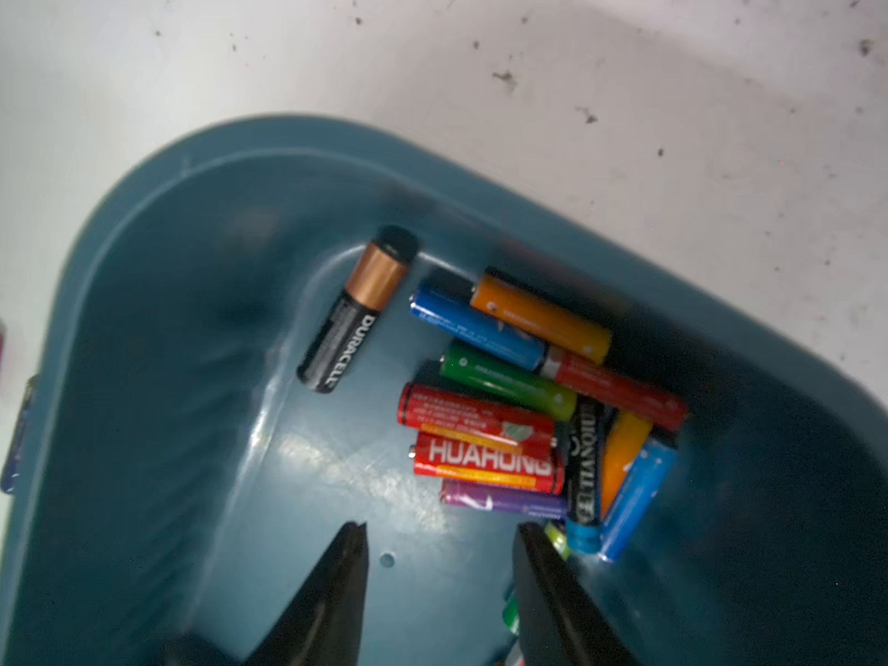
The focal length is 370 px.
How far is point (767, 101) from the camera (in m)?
0.103
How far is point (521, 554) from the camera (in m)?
0.090
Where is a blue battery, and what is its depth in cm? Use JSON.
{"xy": [484, 331], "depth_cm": 11.3}
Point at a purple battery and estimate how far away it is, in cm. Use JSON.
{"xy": [462, 493], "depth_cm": 12.4}
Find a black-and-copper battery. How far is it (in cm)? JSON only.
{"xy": [381, 269], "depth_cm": 11.2}
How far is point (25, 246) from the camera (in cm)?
13.2
